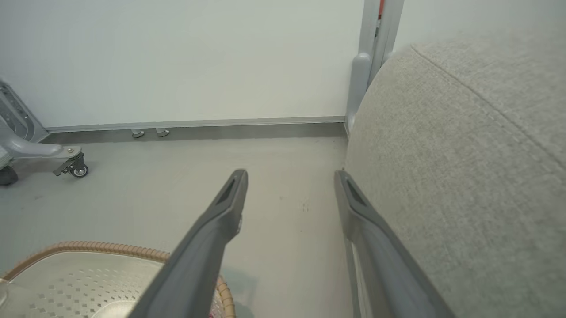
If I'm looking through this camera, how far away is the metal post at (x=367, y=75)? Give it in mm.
~480 millimetres

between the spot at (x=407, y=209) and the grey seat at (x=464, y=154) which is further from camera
the spot at (x=407, y=209)

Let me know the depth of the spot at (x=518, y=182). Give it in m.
~0.085 metres

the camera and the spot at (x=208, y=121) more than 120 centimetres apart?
no

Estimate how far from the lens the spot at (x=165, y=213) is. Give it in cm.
~45.2 centimetres

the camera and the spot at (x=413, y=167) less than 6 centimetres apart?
no

